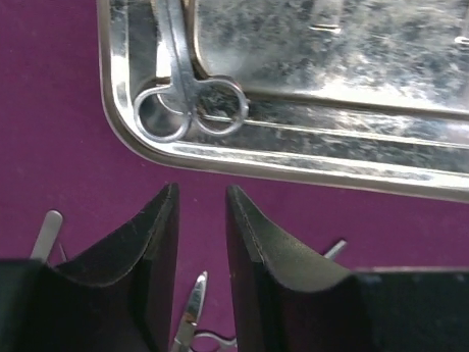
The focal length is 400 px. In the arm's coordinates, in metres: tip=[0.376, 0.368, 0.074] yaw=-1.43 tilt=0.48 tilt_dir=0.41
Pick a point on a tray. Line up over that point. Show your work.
Tray: at (363, 19)
Where the gripper would land: (216, 141)
Error right in the image ~ 0.060 m
Error up in the image ~ 0.057 m
Image right, in the arm's axes = (cos(yaw), sin(yaw)) = (cos(-1.43), sin(-1.43)) = (0.140, -0.990)
Image up, in the arm's axes = (-sin(yaw), cos(yaw)) = (0.990, 0.140)
Move = error right * image right + error up * image up = 0.060 * (0.140, -0.990) + 0.057 * (0.990, 0.140) = (0.065, -0.051) m
Goal = tip + move = (0.376, 0.368) + (0.065, -0.051) = (0.441, 0.317) m
Length of the move = sqrt(0.065**2 + (-0.051)**2) = 0.083 m
Lined up already (within 0.02 m)? 0.083 >= 0.02, so no
